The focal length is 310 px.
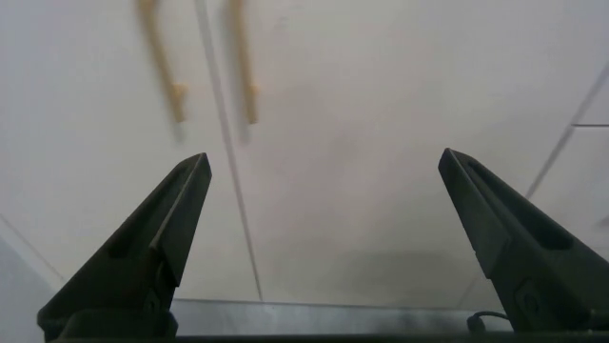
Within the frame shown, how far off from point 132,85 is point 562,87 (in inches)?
18.34

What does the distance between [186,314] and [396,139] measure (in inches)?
28.08

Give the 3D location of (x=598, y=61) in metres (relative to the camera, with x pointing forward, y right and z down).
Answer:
(0.302, 0.293, -0.113)

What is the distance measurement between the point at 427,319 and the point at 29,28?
89.2 cm

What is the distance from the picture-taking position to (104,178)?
1.449ft

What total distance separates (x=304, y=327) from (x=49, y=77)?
0.702m

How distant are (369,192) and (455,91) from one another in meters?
0.173

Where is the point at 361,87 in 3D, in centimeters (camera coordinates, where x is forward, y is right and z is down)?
(33.3, 6.2, -9.4)

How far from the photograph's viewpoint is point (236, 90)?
1.123ft

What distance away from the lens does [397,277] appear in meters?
0.590

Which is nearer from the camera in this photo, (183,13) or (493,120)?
(183,13)

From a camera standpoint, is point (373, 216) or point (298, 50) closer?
point (298, 50)

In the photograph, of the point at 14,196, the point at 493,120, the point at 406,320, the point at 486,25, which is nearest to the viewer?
the point at 486,25

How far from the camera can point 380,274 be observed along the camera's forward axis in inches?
23.05

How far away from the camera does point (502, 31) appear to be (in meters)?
0.289

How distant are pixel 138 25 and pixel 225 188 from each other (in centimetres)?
22.7

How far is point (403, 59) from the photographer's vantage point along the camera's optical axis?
0.311 metres

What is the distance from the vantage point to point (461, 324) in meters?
0.743

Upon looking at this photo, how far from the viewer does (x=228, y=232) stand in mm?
516

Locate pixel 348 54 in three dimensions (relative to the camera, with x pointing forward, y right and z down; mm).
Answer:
(310, 46, -121)

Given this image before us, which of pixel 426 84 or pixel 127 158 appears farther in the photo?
pixel 127 158

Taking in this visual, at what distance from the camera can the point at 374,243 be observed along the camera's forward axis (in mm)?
519

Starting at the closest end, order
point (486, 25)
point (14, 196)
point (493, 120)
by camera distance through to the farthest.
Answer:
point (486, 25) < point (493, 120) < point (14, 196)
